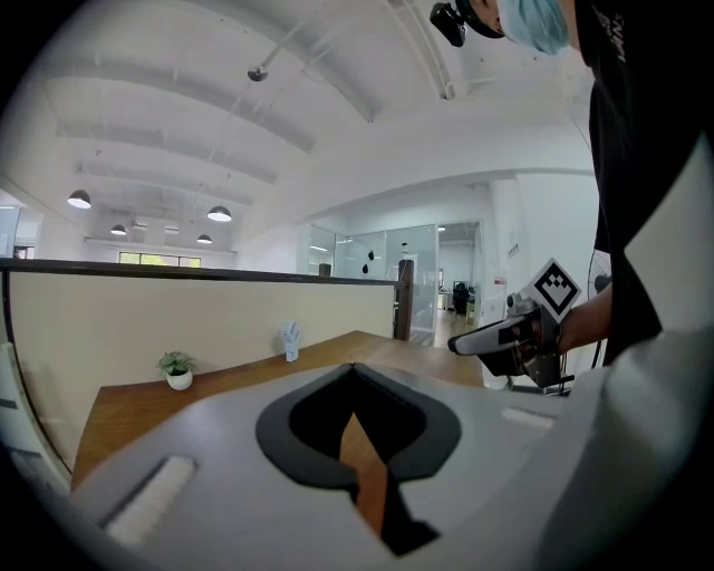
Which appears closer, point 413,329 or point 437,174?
point 437,174

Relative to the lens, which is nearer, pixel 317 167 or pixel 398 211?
pixel 317 167

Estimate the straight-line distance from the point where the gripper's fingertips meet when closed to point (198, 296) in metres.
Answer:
0.465

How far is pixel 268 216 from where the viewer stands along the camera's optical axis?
3.983 metres

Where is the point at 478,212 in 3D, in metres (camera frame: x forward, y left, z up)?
(2.835, -2.550, 1.436)

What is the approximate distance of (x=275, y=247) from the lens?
3.963m

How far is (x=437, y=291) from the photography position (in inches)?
135.83

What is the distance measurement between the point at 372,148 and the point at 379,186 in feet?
2.533

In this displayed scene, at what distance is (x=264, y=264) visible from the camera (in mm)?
4306

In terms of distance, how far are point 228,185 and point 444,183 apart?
4.823 metres

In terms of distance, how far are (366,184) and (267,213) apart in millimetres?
3104

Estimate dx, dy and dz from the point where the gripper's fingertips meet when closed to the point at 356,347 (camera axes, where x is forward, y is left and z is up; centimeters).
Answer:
(54.7, -0.4, -21.2)

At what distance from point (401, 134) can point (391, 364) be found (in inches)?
110.36

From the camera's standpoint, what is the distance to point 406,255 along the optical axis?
3880 millimetres

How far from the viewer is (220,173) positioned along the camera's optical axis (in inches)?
112.81

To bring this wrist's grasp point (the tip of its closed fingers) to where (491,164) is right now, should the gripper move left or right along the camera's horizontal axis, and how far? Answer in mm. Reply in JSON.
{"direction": "right", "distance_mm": 1411}

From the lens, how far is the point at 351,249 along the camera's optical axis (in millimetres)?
4793

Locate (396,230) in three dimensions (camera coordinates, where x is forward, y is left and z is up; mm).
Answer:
(4024, -1078, 1306)

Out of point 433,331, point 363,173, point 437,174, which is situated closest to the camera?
point 437,174

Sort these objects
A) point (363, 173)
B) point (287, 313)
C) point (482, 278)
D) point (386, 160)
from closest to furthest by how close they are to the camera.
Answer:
point (287, 313) < point (386, 160) < point (363, 173) < point (482, 278)

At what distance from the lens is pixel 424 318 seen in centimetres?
358.4

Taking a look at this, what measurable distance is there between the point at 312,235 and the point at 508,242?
395.7 centimetres

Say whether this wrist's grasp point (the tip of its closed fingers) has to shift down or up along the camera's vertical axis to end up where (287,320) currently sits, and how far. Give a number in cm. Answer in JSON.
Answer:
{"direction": "down", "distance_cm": 8.2}

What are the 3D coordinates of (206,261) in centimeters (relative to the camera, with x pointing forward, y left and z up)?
(429.7, 461.0, 66.0)

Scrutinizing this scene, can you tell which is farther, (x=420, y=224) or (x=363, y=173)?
(x=420, y=224)

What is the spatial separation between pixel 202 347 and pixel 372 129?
3.332m

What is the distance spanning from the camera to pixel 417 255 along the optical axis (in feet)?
12.186
